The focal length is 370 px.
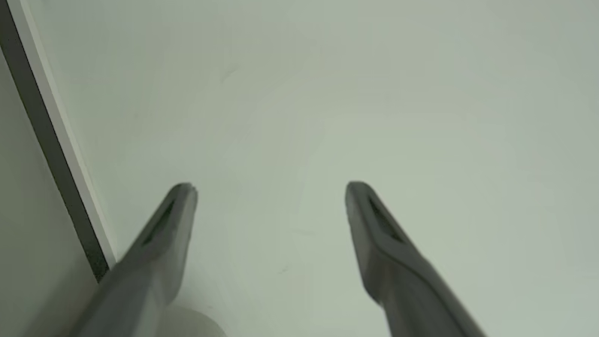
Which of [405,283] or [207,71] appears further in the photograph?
[207,71]

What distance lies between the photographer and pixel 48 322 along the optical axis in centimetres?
64.5

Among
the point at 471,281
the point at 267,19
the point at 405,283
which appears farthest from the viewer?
the point at 471,281

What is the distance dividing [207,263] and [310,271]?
22.1 cm

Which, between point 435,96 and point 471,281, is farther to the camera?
point 471,281

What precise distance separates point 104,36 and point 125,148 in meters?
0.197

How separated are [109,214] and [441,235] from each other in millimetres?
656

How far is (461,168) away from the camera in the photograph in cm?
64.9

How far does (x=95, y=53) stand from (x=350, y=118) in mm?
423

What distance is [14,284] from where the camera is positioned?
568 millimetres

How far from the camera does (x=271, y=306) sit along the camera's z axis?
2.752 ft

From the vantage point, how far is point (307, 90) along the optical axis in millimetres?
582

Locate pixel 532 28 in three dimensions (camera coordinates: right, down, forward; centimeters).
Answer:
(32.3, -19.6, 53.3)

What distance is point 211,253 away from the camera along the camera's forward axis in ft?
2.498

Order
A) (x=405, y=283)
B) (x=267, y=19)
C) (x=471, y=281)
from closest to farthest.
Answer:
1. (x=405, y=283)
2. (x=267, y=19)
3. (x=471, y=281)

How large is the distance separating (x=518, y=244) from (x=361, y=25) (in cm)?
51.2

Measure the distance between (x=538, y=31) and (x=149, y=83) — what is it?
22.86 inches

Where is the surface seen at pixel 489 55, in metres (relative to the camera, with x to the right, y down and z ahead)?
(0.274, -0.164, 0.553)

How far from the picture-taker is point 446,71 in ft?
1.858

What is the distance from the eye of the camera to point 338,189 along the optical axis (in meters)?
0.674

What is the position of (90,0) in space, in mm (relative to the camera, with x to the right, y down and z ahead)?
(-310, -251, 510)

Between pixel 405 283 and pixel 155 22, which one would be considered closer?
pixel 405 283

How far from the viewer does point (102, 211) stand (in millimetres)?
711
